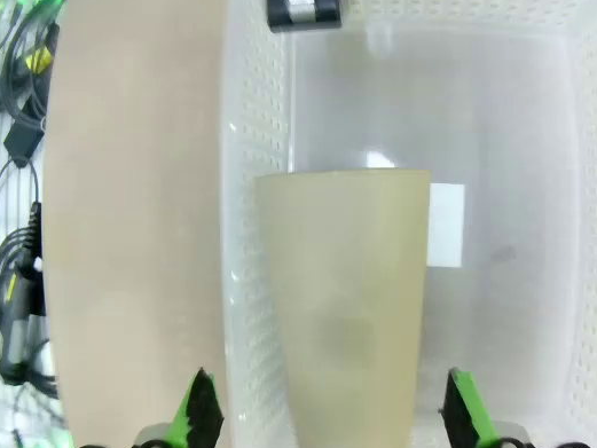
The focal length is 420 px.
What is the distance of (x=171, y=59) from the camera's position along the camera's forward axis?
0.280 meters

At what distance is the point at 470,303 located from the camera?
0.238 meters

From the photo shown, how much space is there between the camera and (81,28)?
0.302 m

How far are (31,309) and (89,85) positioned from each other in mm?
333

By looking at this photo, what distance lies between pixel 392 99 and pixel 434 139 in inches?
1.41

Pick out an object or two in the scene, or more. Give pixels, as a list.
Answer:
- tan tapered matte cup (344, 323)

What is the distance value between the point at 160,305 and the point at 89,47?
0.726 ft

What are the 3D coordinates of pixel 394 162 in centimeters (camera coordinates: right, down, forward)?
(5.8, -3.8, 24.6)

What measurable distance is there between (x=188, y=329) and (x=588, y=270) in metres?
0.272

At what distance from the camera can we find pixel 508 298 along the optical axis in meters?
0.233

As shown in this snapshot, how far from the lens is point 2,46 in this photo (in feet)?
1.519

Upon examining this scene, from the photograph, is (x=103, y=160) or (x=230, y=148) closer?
(x=230, y=148)

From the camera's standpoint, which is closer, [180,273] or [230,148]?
[230,148]

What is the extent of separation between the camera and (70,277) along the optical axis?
0.307 m

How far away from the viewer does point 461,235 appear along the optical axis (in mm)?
239

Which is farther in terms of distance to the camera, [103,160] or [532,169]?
[103,160]

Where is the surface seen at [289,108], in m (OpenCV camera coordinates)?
(-0.006, -0.074, 0.258)

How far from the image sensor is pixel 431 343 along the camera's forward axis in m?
0.244
